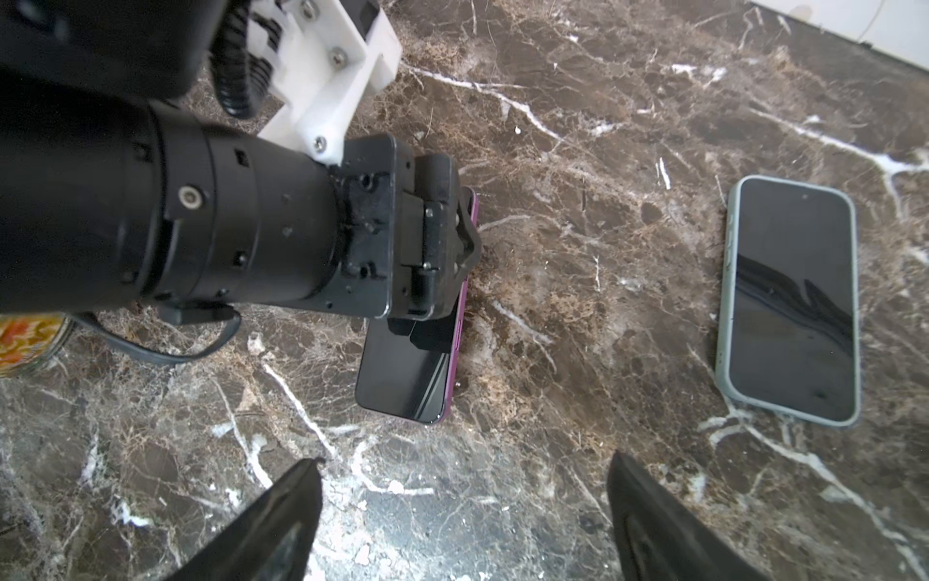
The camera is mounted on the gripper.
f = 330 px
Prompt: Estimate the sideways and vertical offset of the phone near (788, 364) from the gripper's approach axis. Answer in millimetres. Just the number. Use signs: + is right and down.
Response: 202, 42

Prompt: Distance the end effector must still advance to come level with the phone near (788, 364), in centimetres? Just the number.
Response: 9.5

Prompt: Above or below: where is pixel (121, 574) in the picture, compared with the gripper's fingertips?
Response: below

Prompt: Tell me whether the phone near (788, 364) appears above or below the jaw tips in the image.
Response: above

